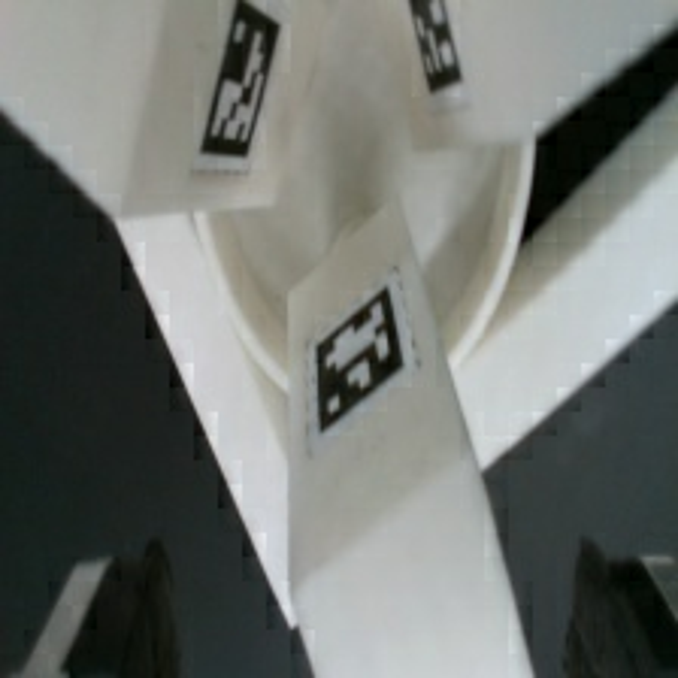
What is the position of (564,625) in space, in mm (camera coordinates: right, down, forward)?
(89, 66, 193)

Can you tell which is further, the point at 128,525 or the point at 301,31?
the point at 128,525

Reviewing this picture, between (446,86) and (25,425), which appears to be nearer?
(446,86)

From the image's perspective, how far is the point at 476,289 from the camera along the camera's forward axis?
6.01 inches

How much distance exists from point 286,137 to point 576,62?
0.084 metres

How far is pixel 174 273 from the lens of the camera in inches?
5.95

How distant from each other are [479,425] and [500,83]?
0.080m

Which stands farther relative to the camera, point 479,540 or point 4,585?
point 4,585

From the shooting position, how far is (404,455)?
0.089 meters

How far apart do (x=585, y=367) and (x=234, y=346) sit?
0.109 metres

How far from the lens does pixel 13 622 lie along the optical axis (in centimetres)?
21.8

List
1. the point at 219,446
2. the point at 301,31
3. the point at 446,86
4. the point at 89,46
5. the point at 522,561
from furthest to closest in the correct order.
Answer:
the point at 522,561 > the point at 219,446 > the point at 301,31 > the point at 446,86 > the point at 89,46

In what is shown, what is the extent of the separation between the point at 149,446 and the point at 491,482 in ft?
0.450

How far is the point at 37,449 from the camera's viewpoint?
200 millimetres

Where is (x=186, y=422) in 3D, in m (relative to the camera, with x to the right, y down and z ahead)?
(-0.063, 0.020, 0.192)

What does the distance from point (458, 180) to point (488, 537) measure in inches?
3.60

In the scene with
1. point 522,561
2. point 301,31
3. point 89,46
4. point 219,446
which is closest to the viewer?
point 89,46

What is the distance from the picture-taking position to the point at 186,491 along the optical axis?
198 mm

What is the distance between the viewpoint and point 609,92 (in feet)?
0.517

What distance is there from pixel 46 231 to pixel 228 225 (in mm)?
77

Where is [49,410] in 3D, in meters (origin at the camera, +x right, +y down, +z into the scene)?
(-0.120, 0.018, 0.197)

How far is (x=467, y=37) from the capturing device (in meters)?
0.091

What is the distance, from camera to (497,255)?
0.146 metres
